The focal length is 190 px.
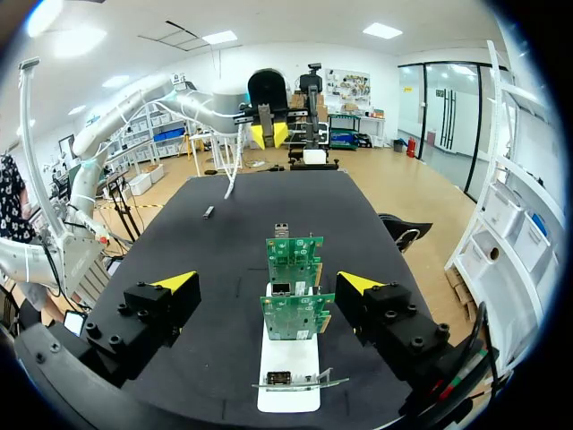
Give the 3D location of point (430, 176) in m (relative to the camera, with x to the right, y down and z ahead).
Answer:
(2.758, -0.588, 2.487)

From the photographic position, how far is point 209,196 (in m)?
0.624

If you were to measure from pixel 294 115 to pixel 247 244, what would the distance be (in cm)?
28.6

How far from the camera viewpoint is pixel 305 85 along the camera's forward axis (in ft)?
6.460

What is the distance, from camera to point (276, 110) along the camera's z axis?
30.0cm

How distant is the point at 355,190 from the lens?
23.57 inches

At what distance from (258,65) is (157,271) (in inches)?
170.72

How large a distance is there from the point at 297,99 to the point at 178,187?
2.666 metres

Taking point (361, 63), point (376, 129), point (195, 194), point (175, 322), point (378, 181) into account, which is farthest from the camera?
point (376, 129)

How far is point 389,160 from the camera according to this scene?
3063 millimetres

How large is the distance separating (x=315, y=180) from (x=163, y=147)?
187.16 inches

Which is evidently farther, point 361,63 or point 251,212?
point 361,63

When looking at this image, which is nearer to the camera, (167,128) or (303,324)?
(303,324)

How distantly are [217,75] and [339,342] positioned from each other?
15.297 feet

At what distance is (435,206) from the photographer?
174.1 cm

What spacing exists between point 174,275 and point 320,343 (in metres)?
0.308

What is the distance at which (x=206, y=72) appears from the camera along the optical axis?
3.260m

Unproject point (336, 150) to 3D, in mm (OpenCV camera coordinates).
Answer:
(1261, -1218, 3634)

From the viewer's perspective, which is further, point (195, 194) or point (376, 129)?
point (376, 129)

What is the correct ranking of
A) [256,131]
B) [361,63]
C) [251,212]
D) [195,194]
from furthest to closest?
[361,63], [195,194], [251,212], [256,131]

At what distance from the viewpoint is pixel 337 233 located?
42.8 cm

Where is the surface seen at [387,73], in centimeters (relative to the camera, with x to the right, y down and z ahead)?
(270.6, -326.4, 307.5)

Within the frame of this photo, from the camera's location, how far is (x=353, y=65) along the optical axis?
3.097 metres
